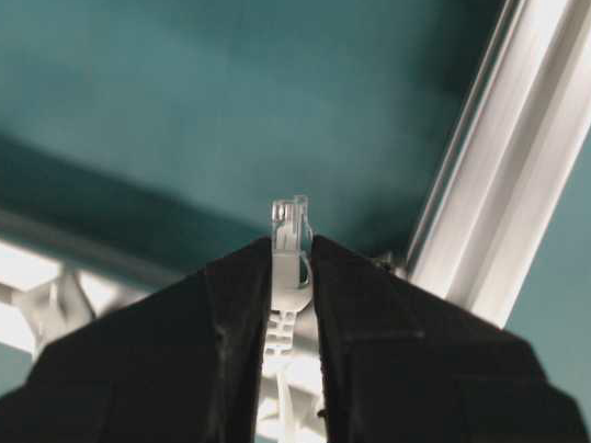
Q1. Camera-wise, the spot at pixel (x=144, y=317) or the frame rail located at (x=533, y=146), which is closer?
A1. the spot at pixel (x=144, y=317)

